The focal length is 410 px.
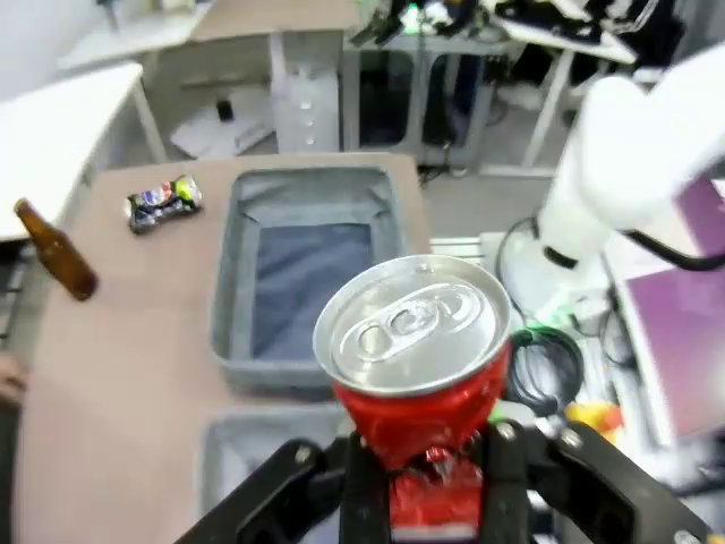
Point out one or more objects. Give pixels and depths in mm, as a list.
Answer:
- red can (415, 351): 95 mm

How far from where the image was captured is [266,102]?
2.092 meters

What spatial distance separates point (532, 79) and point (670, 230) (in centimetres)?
200.9

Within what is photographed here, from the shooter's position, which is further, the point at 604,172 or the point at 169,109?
the point at 169,109

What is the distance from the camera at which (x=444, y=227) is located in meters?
1.740

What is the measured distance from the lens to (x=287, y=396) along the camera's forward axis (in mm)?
456

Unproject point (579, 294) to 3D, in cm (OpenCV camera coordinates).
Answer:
(36.0, 2.7, 61.8)

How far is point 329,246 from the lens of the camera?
22.28 inches

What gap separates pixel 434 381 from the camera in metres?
0.087

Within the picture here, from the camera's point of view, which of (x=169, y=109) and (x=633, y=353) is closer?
(x=633, y=353)

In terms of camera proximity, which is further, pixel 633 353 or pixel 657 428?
pixel 633 353

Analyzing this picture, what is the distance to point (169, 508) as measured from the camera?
37.7 cm

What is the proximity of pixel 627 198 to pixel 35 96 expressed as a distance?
4.513 feet

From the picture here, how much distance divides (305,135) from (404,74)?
516 mm

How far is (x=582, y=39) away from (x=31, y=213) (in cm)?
189.6

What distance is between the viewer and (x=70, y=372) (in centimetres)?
45.0

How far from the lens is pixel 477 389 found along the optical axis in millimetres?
89

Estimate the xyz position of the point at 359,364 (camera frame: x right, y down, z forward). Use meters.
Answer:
(-0.001, 0.020, 0.095)
